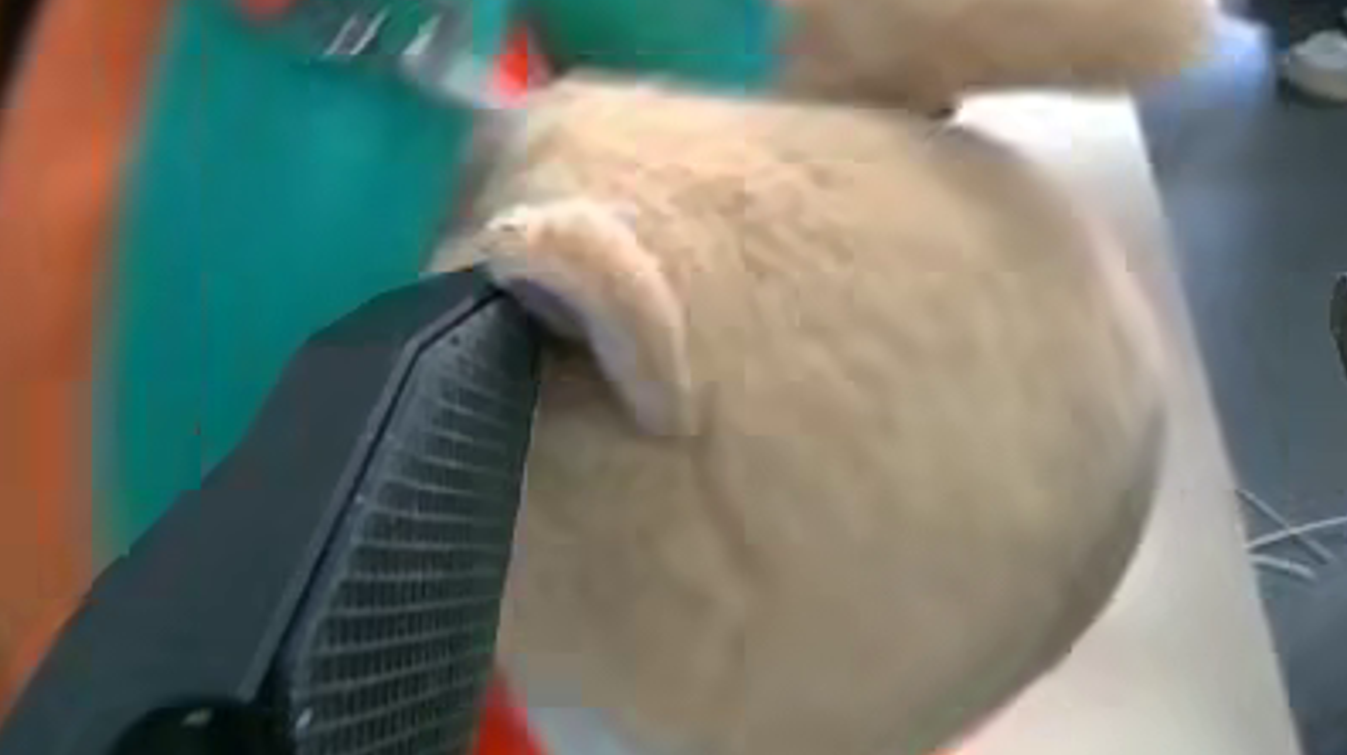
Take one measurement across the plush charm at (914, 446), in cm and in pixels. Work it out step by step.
Actual size ≈ 5.7 cm
Edges: (726, 96), (1036, 671)
Size in the image = √((1036 − 726)² + (671 − 96)²) = 653 px
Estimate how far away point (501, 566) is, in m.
0.09
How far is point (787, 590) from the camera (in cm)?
10.3
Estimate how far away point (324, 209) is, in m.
0.11
